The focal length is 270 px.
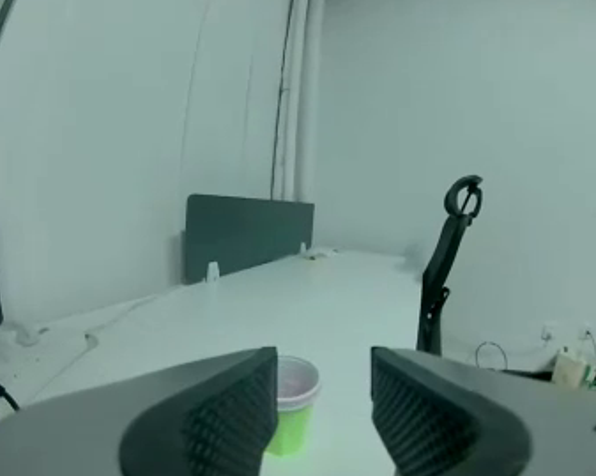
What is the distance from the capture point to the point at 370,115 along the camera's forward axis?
138.2cm

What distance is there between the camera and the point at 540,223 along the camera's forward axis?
3.575ft

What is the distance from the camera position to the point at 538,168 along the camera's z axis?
3.477ft

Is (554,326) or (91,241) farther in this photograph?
(554,326)

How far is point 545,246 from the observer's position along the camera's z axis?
1088 mm

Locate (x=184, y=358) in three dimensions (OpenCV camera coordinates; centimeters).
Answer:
(-17.4, 18.4, 38.4)

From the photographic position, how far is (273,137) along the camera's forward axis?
119.3 cm

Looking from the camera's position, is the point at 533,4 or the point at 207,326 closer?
the point at 207,326

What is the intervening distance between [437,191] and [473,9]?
117.3cm

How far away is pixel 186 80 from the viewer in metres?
0.705

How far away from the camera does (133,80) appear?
556 mm

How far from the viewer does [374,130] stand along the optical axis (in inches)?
54.53

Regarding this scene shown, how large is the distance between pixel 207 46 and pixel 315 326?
90.1cm

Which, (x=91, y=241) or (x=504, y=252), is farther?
(x=504, y=252)

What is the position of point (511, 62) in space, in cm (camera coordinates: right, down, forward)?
(117.7, -97.7, 102.6)

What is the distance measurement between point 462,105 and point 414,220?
0.702 metres

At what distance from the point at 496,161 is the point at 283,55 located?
1249 millimetres
